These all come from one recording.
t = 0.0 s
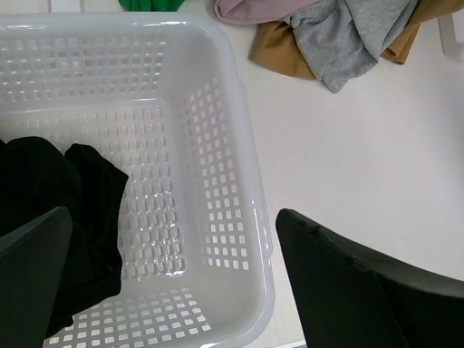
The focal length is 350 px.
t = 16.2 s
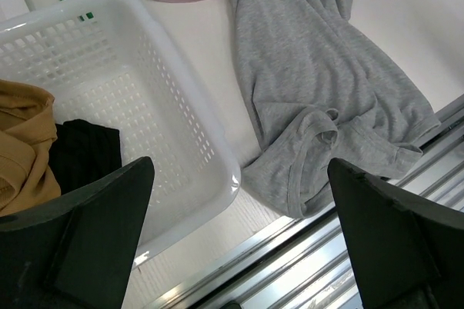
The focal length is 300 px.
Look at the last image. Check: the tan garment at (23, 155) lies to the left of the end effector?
Yes.

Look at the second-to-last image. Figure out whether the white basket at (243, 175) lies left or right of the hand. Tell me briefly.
Hmm, right.

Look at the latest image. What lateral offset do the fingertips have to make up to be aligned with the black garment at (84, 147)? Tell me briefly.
17.3 cm to the left.

